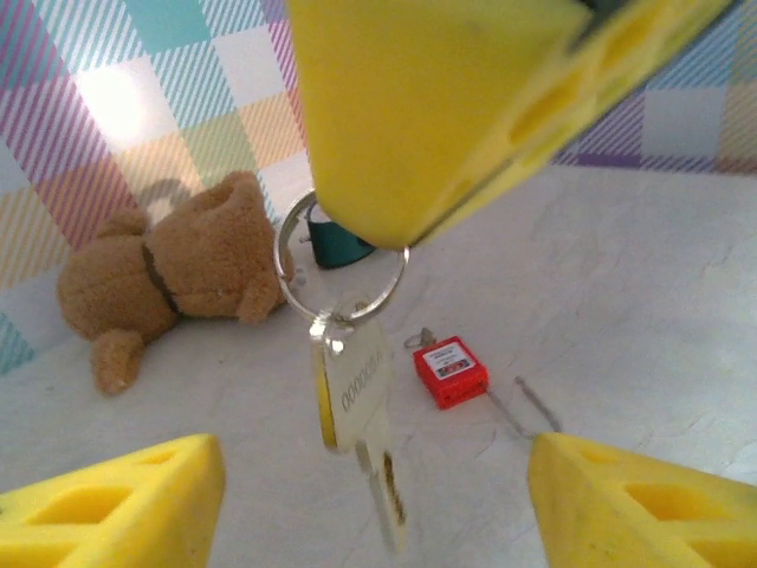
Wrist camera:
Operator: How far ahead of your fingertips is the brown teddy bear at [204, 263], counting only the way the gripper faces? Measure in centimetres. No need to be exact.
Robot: 32
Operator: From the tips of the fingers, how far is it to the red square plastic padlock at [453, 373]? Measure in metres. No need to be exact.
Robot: 0.23
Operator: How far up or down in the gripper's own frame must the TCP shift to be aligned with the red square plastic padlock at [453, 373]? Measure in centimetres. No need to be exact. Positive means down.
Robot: 12
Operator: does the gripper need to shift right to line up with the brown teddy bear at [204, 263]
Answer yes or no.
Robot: no
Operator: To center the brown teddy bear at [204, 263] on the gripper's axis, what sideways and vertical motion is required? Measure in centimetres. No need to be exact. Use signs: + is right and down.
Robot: (-15, 10)
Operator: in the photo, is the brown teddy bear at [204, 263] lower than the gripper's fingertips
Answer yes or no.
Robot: no
